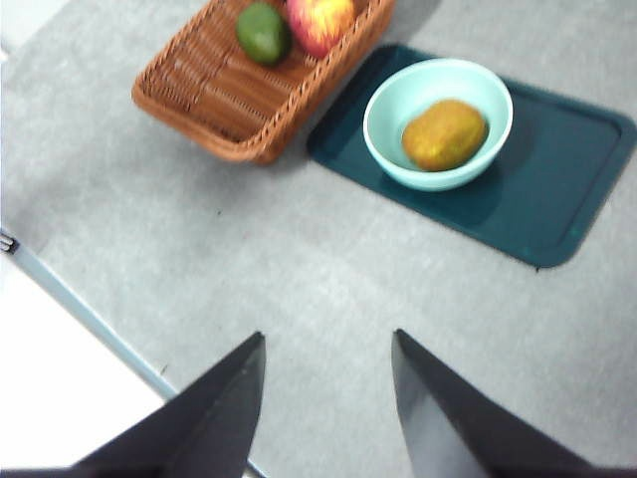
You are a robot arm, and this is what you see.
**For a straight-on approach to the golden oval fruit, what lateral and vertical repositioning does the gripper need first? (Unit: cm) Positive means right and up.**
[9.9, 1.6]

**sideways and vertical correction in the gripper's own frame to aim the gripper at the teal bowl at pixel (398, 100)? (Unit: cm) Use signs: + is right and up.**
[6.6, 4.1]

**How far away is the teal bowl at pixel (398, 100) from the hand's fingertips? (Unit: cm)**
33.7

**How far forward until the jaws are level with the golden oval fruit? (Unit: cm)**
27.6

